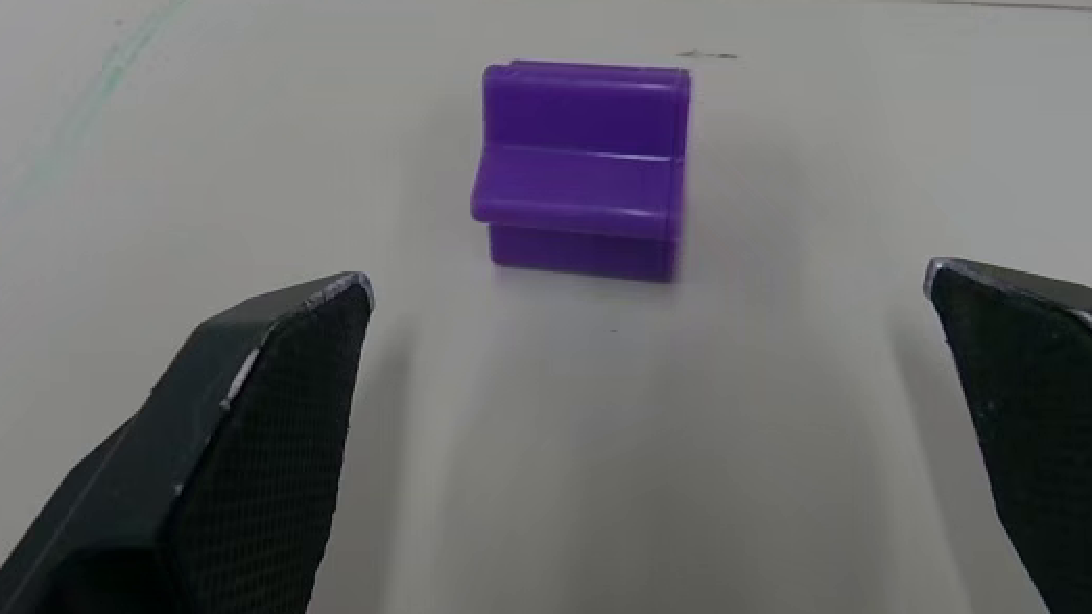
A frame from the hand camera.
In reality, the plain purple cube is 0.03 meters wide.
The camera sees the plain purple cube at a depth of 0.12 meters.
